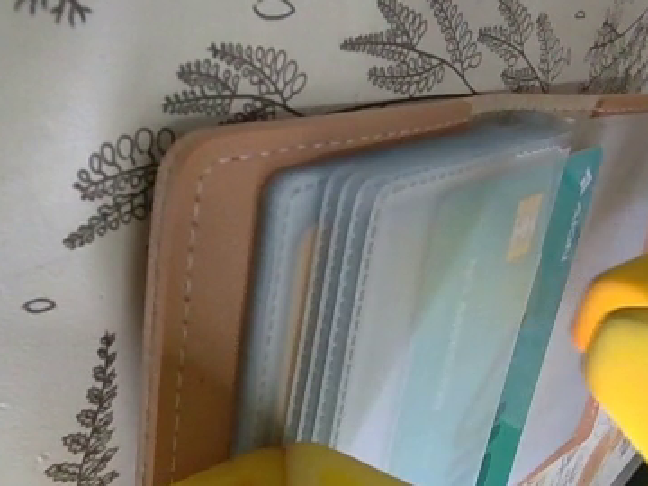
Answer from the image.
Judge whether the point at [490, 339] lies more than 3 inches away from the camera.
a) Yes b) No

a) Yes

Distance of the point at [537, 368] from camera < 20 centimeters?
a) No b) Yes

b) Yes

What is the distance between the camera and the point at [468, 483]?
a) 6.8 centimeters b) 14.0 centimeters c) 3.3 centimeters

b) 14.0 centimeters

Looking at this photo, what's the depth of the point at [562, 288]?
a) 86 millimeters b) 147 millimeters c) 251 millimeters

b) 147 millimeters

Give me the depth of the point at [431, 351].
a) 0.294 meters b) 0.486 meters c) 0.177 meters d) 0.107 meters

d) 0.107 meters

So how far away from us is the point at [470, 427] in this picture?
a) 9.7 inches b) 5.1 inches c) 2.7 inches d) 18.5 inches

b) 5.1 inches

